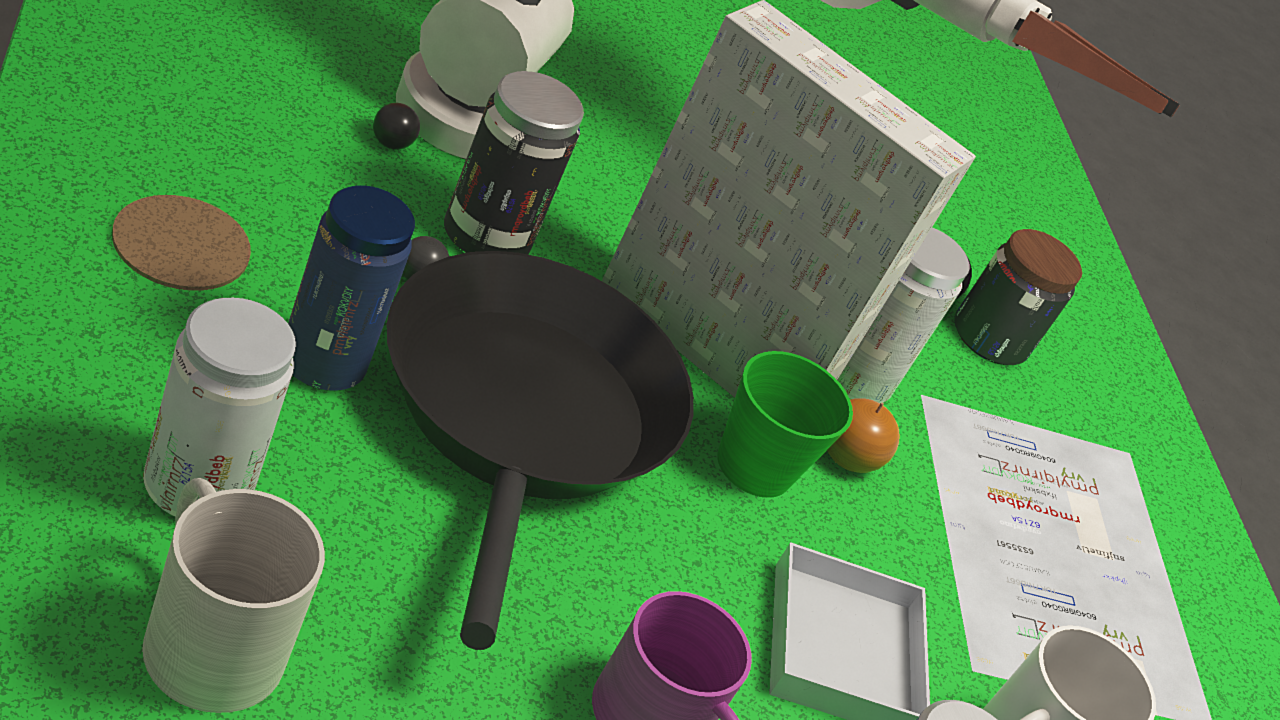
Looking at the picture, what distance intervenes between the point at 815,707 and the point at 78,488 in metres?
0.513

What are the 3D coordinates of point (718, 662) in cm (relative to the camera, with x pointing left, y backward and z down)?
(-5.2, -110.5, 19.9)

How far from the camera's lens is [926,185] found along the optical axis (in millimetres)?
1193

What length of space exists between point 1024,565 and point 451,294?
50.6cm

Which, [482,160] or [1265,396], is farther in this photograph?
[1265,396]

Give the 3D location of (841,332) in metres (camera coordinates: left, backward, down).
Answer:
(-0.154, -1.285, -0.021)

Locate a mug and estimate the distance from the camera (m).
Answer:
[240, 564], 1.028 m

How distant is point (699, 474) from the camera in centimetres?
129.2

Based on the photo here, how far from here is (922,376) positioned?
4.876 ft

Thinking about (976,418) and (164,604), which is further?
(976,418)

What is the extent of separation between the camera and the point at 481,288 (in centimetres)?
132.2

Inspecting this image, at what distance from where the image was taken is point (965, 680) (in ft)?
4.059

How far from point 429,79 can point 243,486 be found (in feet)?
1.710

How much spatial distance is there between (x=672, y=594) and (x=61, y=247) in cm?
51.5

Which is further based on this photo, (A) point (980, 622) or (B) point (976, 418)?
(B) point (976, 418)

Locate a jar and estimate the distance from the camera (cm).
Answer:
[906, 319], 135.6 cm

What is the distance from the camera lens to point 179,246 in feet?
4.125

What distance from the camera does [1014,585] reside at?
4.369 ft

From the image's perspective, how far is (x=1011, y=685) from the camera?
115.9 cm
